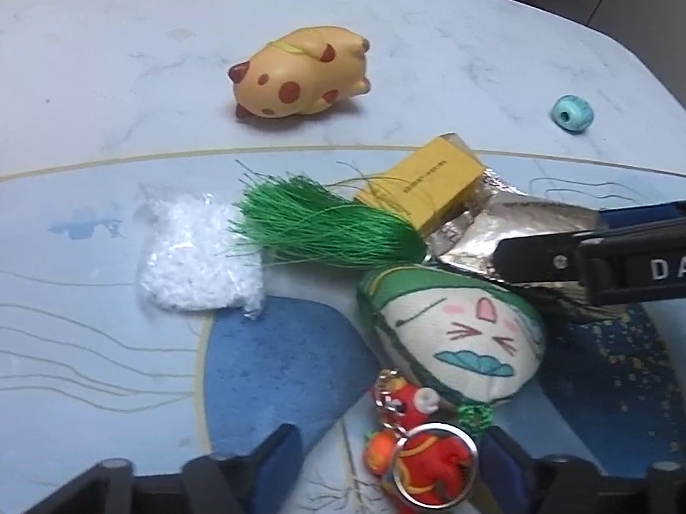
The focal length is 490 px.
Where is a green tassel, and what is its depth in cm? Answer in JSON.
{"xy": [296, 217], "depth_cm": 18.5}
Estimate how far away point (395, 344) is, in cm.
17.0
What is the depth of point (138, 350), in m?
0.17
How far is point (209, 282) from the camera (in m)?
0.18
